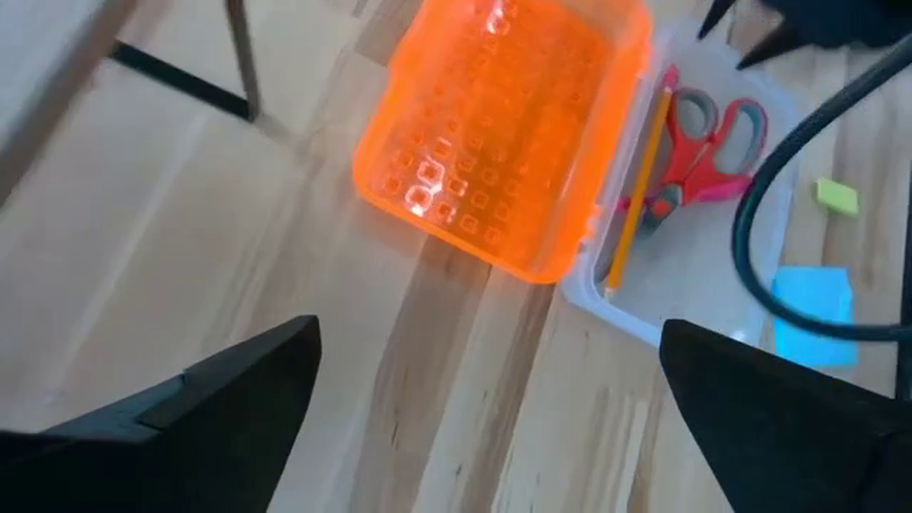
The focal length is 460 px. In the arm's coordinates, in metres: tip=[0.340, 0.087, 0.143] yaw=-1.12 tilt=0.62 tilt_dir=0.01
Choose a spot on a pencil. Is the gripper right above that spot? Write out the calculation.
Pencil: at (670, 83)
Going straight down, the gripper lands at: (394, 351)
Offset right in the image ≈ 0.196 m
Offset up in the image ≈ 0.194 m
Image right, in the arm's axes = (cos(yaw), sin(yaw)) = (cos(-1.12), sin(-1.12)) = (0.436, -0.900)
Image up, in the arm's axes = (-sin(yaw), cos(yaw)) = (0.900, 0.436)
Move = offset right × image right + offset up × image up = 0.196 × (0.436, -0.900) + 0.194 × (0.900, 0.436) = (0.260, -0.092) m
Target = tip + move = (0.340, 0.087) + (0.260, -0.092) = (0.600, -0.005) m
Length of the move = √(0.260² + (-0.092)²) = 0.276 m
Lined up (within 0.02 m)? 0.276 ≥ 0.02, so no
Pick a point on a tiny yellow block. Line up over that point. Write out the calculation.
Tiny yellow block: at (837, 197)
Going straight down, the gripper lands at: (394, 351)
Offset right in the image ≈ 0.369 m
Offset up in the image ≈ 0.127 m
Image right, in the arm's axes = (cos(yaw), sin(yaw)) = (cos(-1.12), sin(-1.12)) = (0.436, -0.900)
Image up, in the arm's axes = (-sin(yaw), cos(yaw)) = (0.900, 0.436)
Move = offset right × image right + offset up × image up = 0.369 × (0.436, -0.900) + 0.127 × (0.900, 0.436) = (0.275, -0.277) m
Target = tip + move = (0.340, 0.087) + (0.275, -0.277) = (0.615, -0.190) m
Length of the move = √(0.275² + (-0.277)²) = 0.390 m
Lined up before moving (within 0.02 m)? 0.390 ≥ 0.02, so no
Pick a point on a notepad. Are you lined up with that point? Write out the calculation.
Notepad: at (812, 289)
Going straight down, the gripper lands at: (394, 351)
Offset right in the image ≈ 0.327 m
Offset up in the image ≈ 0.047 m
Image right, in the arm's axes = (cos(yaw), sin(yaw)) = (cos(-1.12), sin(-1.12)) = (0.436, -0.900)
Image up, in the arm's axes = (-sin(yaw), cos(yaw)) = (0.900, 0.436)
Move = offset right × image right + offset up × image up = 0.327 × (0.436, -0.900) + 0.047 × (0.900, 0.436) = (0.185, -0.274) m
Target = tip + move = (0.340, 0.087) + (0.185, -0.274) = (0.525, -0.187) m
Length of the move = √(0.185² + (-0.274)²) = 0.331 m
Lined up (within 0.02 m)? 0.331 ≥ 0.02, so no
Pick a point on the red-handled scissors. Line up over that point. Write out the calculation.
Red-handled scissors: at (701, 178)
Going straight down, the gripper lands at: (394, 351)
Offset right in the image ≈ 0.206 m
Offset up in the image ≈ 0.117 m
Image right, in the arm's axes = (cos(yaw), sin(yaw)) = (cos(-1.12), sin(-1.12)) = (0.436, -0.900)
Image up, in the arm's axes = (-sin(yaw), cos(yaw)) = (0.900, 0.436)
Move = offset right × image right + offset up × image up = 0.206 × (0.436, -0.900) + 0.117 × (0.900, 0.436) = (0.195, -0.134) m
Target = tip + move = (0.340, 0.087) + (0.195, -0.134) = (0.535, -0.047) m
Length of the move = √(0.195² + (-0.134)²) = 0.237 m
Lined up before moving (within 0.02 m)? 0.237 ≥ 0.02, so no
